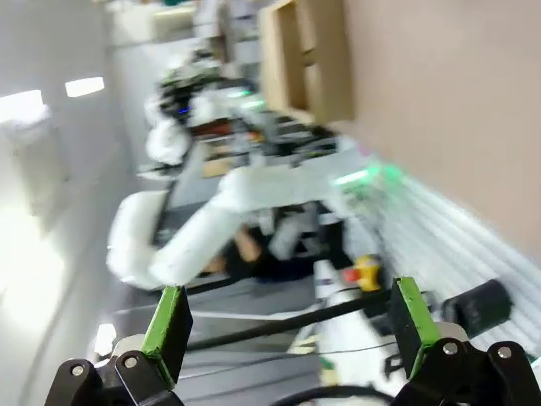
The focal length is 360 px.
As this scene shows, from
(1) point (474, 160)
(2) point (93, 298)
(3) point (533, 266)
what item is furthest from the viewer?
(2) point (93, 298)

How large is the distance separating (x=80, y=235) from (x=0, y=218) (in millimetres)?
1331

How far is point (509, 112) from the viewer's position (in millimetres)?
280

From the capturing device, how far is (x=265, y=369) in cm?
355.4

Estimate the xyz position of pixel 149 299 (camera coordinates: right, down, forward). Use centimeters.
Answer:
(-148.4, 119.0, 421.4)

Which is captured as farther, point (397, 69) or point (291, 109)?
point (291, 109)

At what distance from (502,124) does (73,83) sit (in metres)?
4.34

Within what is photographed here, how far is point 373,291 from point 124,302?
3.86 meters

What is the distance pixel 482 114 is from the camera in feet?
1.05

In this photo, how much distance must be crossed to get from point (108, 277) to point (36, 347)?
179.2 cm

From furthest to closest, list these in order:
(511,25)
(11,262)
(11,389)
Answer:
(11,262)
(11,389)
(511,25)

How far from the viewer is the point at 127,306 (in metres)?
4.07

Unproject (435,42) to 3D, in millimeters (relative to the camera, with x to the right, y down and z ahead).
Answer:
(191, -184, 362)

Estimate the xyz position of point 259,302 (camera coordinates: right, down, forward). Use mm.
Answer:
(-127, 1162, 4155)

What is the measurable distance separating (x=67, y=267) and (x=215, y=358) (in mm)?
1860

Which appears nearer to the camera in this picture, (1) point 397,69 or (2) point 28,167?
(1) point 397,69

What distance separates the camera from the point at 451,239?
0.64m

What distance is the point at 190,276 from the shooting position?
905mm

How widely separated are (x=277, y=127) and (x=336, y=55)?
6.343ft

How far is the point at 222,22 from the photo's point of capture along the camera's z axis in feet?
7.26

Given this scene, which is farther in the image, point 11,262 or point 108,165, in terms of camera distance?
point 108,165

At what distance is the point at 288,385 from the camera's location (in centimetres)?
332.5

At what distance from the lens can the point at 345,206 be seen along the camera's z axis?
3.177 ft
